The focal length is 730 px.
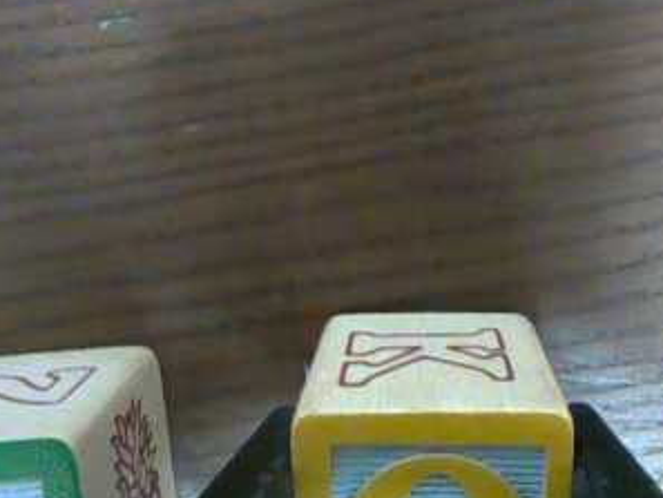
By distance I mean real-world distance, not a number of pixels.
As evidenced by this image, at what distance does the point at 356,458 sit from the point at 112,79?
61 millimetres

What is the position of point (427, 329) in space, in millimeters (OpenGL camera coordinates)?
(13, -11, -96)

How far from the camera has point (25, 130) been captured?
104mm

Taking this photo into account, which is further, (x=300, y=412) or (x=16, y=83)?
(x=16, y=83)

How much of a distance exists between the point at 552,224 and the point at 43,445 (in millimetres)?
70

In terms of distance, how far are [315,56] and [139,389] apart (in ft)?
0.166

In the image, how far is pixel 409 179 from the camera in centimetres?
10.3

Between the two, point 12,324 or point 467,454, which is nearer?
point 467,454

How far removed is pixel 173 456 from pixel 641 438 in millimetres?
71

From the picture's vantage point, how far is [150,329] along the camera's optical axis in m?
0.109

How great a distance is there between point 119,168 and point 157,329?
0.024m

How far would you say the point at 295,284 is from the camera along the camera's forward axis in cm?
10.7

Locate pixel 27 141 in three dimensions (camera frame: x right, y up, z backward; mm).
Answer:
(-42, 15, -104)

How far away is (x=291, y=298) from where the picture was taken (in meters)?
0.107

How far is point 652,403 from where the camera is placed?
10.8cm

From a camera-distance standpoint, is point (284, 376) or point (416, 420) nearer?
point (416, 420)

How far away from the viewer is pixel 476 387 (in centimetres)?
7.9

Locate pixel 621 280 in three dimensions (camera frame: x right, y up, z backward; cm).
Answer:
(4.3, -0.5, -10.4)

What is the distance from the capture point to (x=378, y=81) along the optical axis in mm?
100

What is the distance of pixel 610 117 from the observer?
0.099m

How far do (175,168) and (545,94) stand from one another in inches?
2.10
